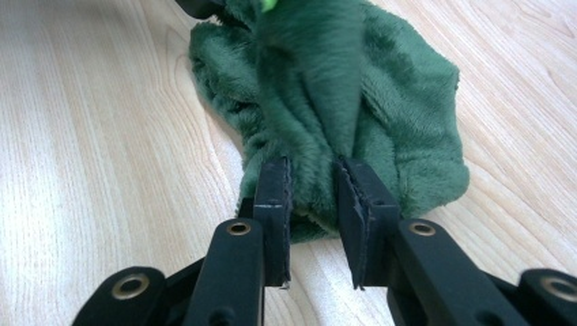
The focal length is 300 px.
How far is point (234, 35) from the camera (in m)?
0.166
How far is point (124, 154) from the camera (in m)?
0.167
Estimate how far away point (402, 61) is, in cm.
13.2
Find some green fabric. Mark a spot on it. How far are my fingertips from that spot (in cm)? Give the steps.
Where the fingertips would meet: pixel (311, 180), depth ≈ 11.2 cm
Green fabric: pixel (351, 106), depth ≈ 9.9 cm
Ahead = object depth - fingertip depth = 9.9 - 11.2 = -1.3 cm
Right of the fingertips ≈ 1.3 cm
Down from the fingertips ≈ -2.5 cm
Total distance = sqrt(ahead^2 + right^2 + down^2) = sqrt((-1.3)^2 + 1.3^2 + (-2.5)^2) = 3.1 cm
